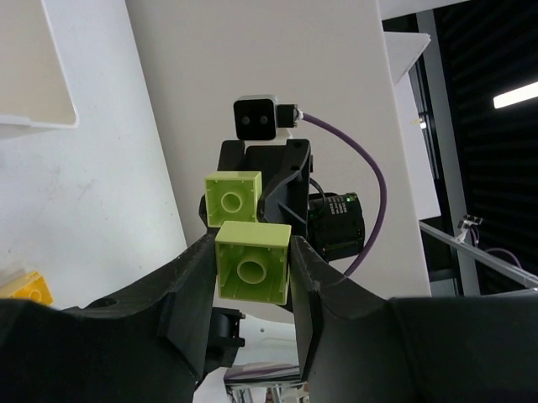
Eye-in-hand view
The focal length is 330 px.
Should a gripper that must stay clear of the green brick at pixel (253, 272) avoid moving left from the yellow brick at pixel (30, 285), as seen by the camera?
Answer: no
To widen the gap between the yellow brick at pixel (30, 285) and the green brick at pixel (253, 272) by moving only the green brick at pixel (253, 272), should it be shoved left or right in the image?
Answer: right
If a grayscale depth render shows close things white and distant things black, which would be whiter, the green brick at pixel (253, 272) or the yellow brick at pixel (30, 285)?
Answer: the green brick
